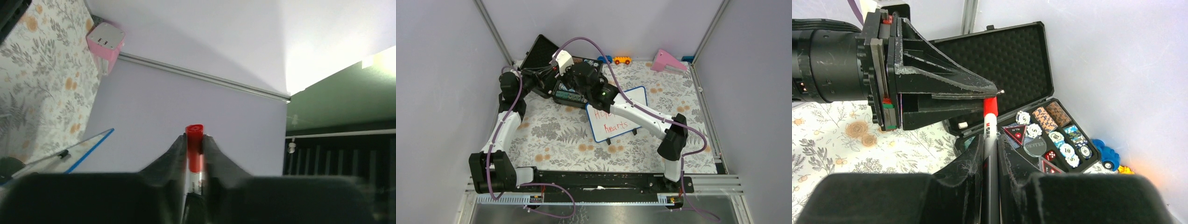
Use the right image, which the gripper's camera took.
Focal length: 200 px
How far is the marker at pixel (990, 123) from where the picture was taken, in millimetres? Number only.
157

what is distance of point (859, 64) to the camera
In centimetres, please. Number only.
14.8

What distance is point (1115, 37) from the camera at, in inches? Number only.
16.9

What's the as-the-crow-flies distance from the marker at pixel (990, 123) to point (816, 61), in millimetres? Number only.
129

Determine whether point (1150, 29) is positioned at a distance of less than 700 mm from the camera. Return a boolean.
True

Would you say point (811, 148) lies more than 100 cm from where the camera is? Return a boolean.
False

